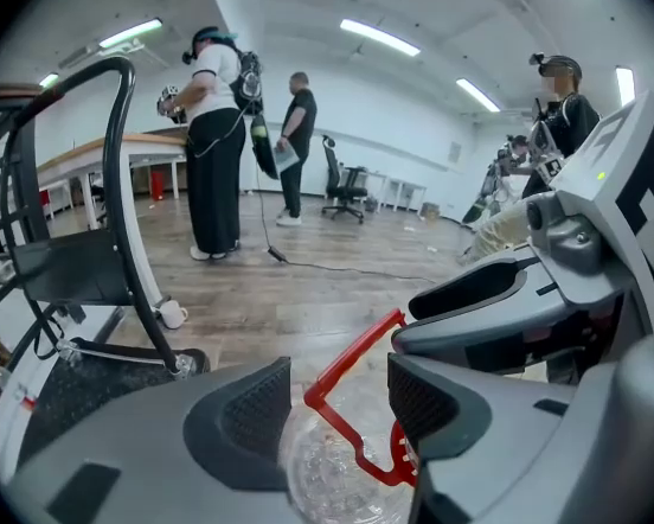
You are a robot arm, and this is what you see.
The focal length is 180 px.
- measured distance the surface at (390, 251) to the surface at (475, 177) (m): 4.65
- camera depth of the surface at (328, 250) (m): 1.55
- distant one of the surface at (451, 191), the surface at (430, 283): surface at (451, 191)
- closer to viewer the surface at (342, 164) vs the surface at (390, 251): surface at (390, 251)
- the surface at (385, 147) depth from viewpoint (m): 3.72
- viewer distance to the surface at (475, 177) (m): 3.84
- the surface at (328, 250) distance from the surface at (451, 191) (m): 5.14
